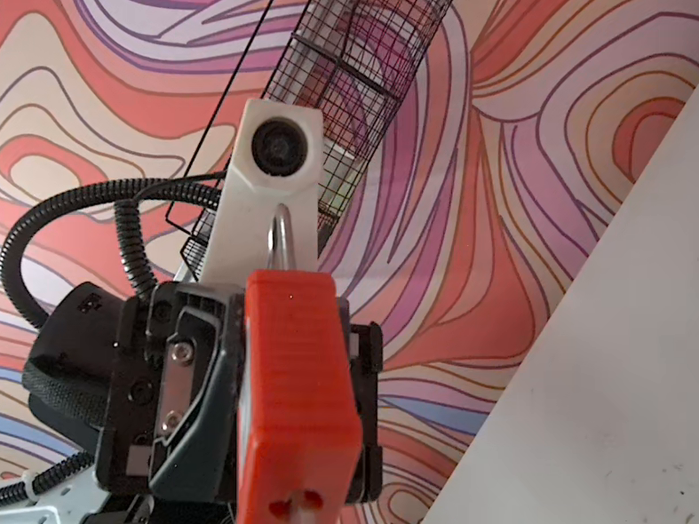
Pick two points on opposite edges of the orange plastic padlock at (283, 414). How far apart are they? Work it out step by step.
Real size ≈ 2.2 cm
Edges: (241, 413), (359, 416)
Apparent size = √((359 - 241)² + (416 - 413)²) = 118 px
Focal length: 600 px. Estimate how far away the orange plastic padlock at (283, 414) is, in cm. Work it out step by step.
Depth = focal length · real size / apparent size = 600 · 2.2 / 118 = 11.2 cm
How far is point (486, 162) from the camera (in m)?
0.70
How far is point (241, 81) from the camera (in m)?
0.68
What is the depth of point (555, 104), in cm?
68.4
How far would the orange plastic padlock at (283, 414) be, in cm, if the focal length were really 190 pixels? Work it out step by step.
Depth = focal length · real size / apparent size = 190 · 2.2 / 118 = 3.5 cm
